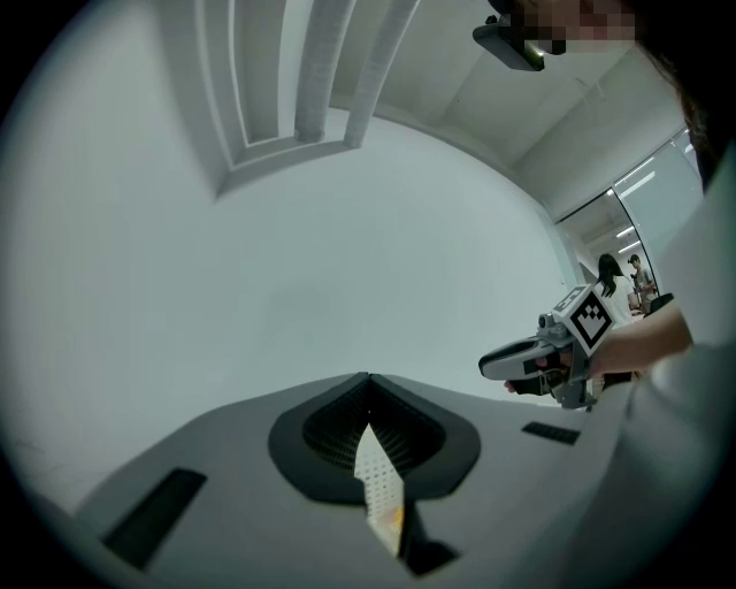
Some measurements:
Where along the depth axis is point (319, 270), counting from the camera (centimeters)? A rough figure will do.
roughly 49 centimeters
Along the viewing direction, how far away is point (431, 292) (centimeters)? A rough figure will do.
roughly 59 centimeters
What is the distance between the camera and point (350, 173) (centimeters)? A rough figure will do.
roughly 64 centimeters
